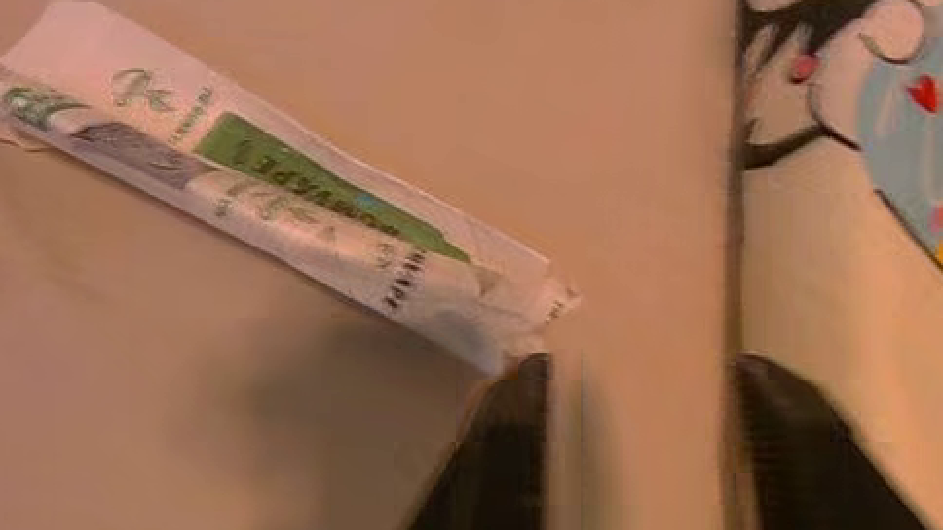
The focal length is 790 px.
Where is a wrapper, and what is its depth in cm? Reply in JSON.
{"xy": [271, 189], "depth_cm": 19.8}
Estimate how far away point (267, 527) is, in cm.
18.4
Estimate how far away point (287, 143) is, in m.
0.213
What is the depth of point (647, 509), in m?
0.213
